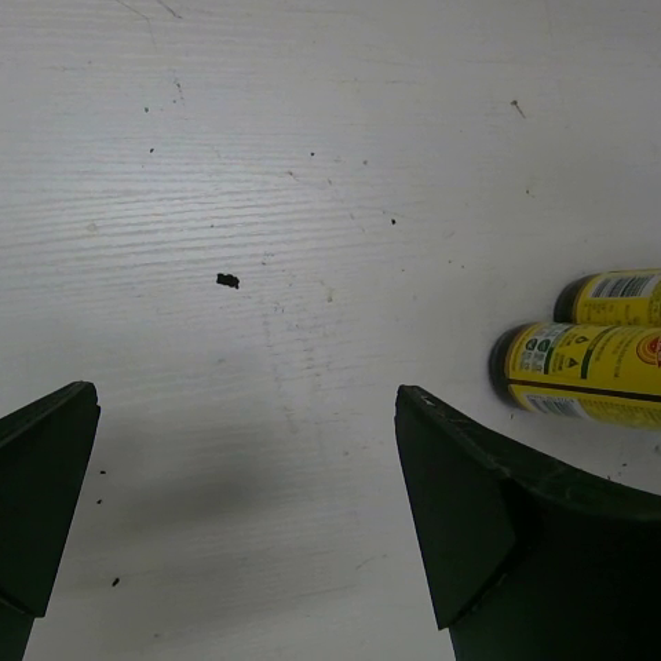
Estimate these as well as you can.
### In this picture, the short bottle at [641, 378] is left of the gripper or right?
right

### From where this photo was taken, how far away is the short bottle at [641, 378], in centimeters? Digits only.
18.9

